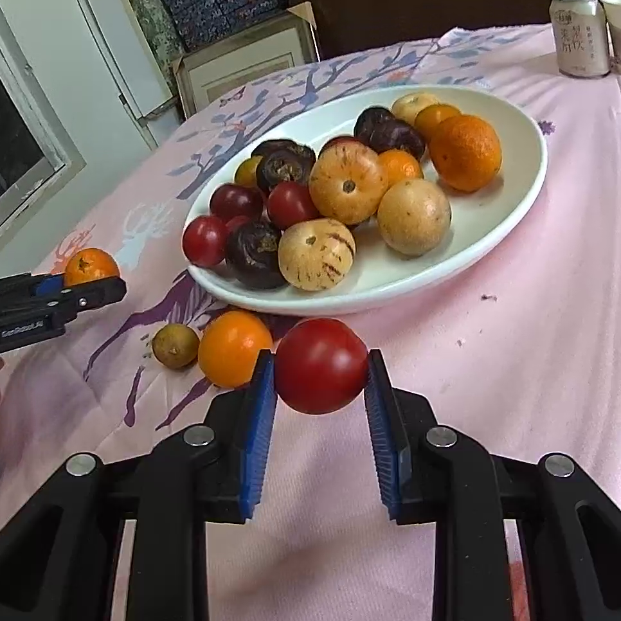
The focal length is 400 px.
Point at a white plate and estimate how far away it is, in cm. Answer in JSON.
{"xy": [485, 216], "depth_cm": 21.6}
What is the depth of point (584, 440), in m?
0.11
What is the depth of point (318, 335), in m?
0.12
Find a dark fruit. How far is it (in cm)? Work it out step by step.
Location: (252, 245)
Edges: (250, 223), (258, 288)
Apparent span = √((258 − 250)² + (288 − 223)²) = 65 px
Actual span ≈ 3.9 cm
Depth = focal length × actual span ÷ apparent span = 400 × 3.9 ÷ 65 = 24.0 cm
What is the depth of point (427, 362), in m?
0.17
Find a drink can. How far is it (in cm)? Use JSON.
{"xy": [577, 13], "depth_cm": 27.9}
